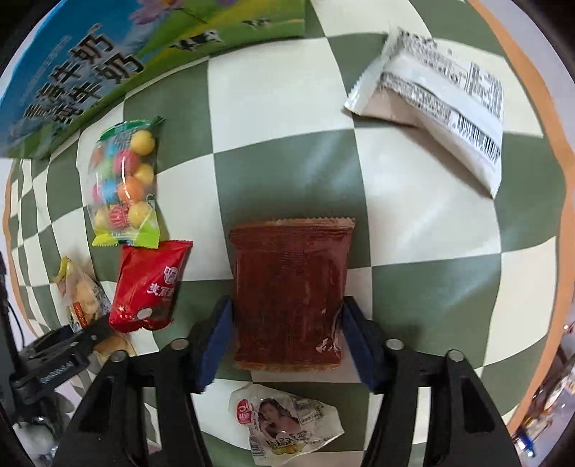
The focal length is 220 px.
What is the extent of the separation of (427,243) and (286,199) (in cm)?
8.3

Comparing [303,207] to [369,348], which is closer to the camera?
[369,348]

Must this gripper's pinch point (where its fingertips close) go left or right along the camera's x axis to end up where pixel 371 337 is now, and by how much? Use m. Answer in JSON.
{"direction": "right", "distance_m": 0.031}

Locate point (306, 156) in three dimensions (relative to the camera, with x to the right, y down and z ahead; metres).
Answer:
(0.009, -0.044, 0.107)

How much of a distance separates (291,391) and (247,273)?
99mm

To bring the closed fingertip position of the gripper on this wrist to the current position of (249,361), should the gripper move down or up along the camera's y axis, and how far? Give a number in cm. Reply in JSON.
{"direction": "down", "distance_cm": 2.9}

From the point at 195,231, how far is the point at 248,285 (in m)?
0.049

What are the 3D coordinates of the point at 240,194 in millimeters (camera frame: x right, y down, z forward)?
(-26, -26, 119)

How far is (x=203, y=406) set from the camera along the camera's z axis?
0.154 meters

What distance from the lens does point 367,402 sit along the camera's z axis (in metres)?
0.127

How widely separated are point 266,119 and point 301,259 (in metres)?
0.076

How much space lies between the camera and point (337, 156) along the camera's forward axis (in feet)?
0.345

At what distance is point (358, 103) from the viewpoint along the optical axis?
0.313ft

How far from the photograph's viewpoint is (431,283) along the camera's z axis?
11.1 centimetres

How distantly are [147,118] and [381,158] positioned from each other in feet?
0.526

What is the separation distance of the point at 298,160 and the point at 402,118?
2.41 inches

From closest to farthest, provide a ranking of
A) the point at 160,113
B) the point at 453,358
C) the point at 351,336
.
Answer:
the point at 453,358, the point at 351,336, the point at 160,113

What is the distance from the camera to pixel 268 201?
11.6cm

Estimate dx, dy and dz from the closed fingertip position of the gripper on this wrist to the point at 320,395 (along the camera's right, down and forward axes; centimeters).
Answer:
(2.2, 7.5, 0.3)

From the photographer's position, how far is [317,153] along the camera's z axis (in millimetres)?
106

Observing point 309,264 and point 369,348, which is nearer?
point 369,348

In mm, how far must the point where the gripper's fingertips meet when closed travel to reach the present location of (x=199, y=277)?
58

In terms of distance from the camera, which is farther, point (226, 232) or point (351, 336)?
point (226, 232)

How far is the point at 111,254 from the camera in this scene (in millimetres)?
144

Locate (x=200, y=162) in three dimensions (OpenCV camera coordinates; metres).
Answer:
(-0.052, -0.047, 0.119)

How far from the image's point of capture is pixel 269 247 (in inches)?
4.16

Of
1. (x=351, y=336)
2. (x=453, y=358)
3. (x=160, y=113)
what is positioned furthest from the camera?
(x=160, y=113)
